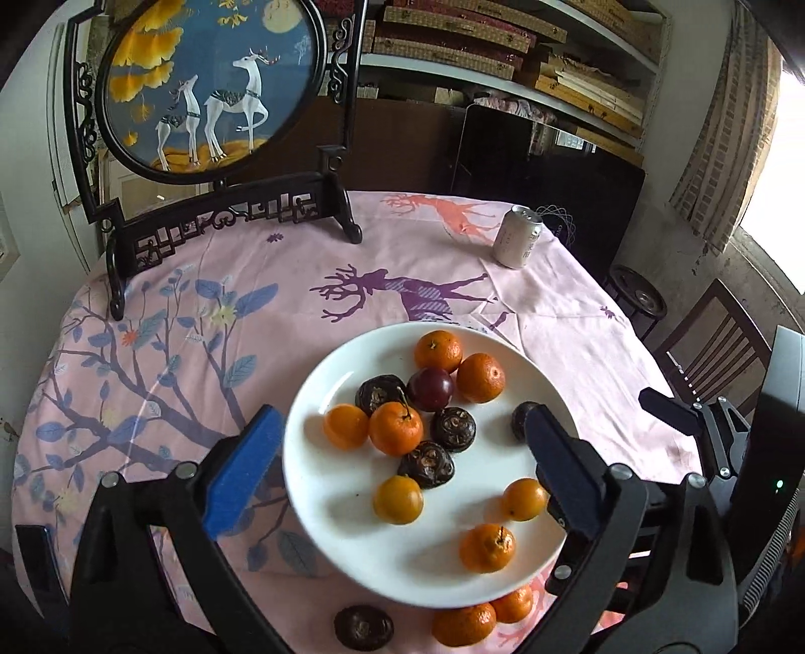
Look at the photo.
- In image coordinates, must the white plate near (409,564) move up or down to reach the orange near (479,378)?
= up
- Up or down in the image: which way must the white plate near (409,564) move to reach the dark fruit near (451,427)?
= up
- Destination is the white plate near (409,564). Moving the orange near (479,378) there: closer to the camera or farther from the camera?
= closer
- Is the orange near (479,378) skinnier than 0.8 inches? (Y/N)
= N.
